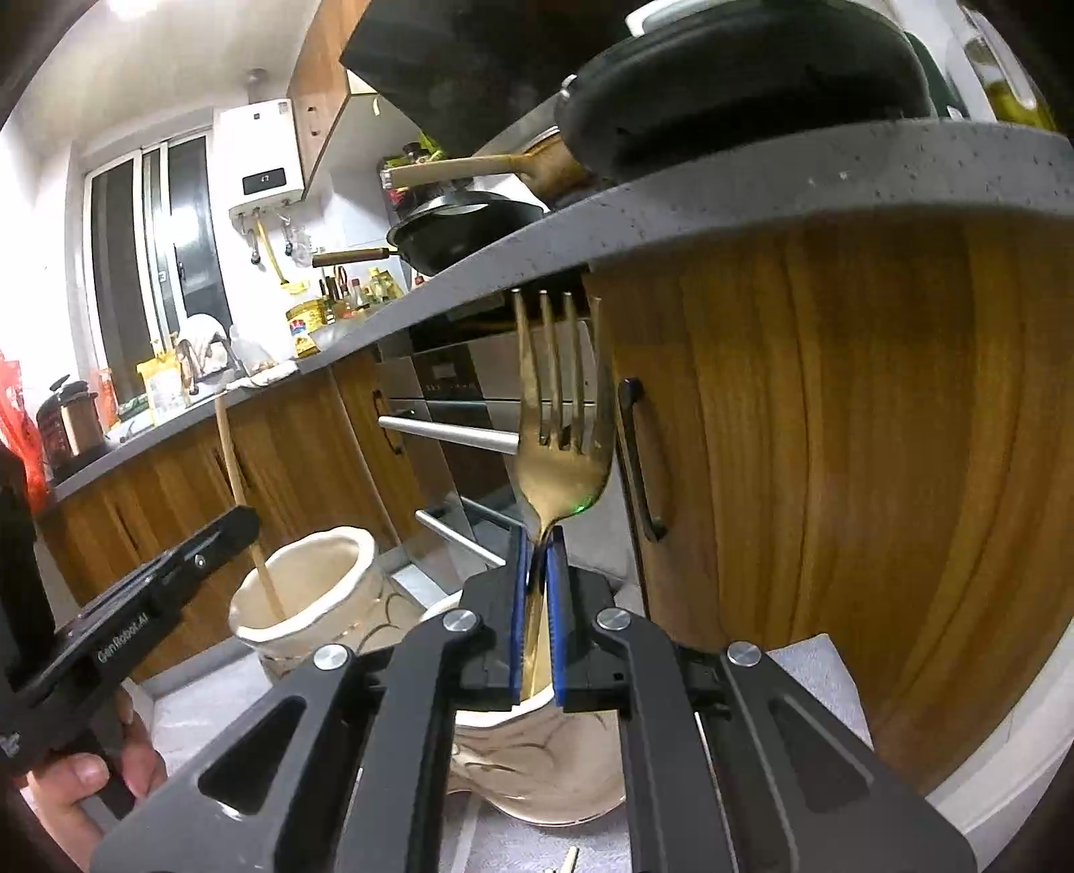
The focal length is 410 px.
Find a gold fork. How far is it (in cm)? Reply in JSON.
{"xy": [561, 477], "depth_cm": 13.5}
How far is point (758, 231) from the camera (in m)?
0.189
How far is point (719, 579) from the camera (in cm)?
33.0
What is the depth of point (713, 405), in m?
0.274
